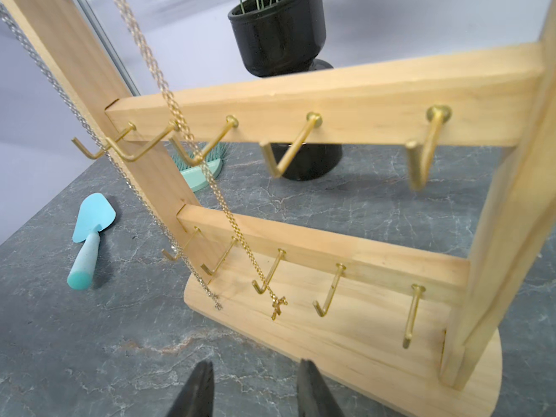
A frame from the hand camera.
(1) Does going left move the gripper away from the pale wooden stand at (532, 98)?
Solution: Yes.
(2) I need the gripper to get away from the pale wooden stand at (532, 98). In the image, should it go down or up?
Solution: Down.
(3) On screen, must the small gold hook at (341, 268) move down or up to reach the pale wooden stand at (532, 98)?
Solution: Up.
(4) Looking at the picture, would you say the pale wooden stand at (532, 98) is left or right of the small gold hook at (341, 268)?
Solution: Right.
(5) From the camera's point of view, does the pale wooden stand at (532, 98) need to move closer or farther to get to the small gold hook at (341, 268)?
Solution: Farther.
